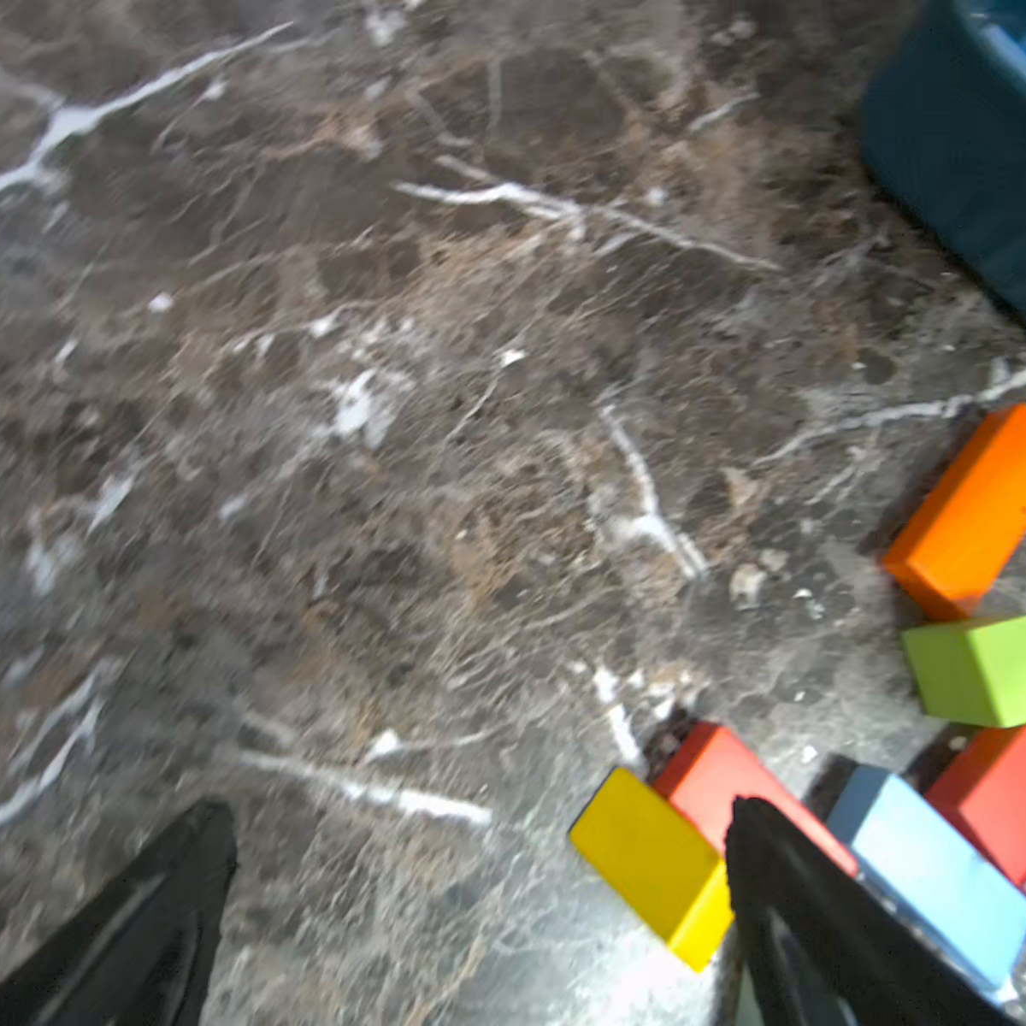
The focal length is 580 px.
Q: Give me the width of the yellow block at (635,839), please. (Unit: millimeters) Number only.
A: 29
Q: Give me the range from the camera to the low blue block at (926,867). (Unit: millimeters) Number only.
A: 187
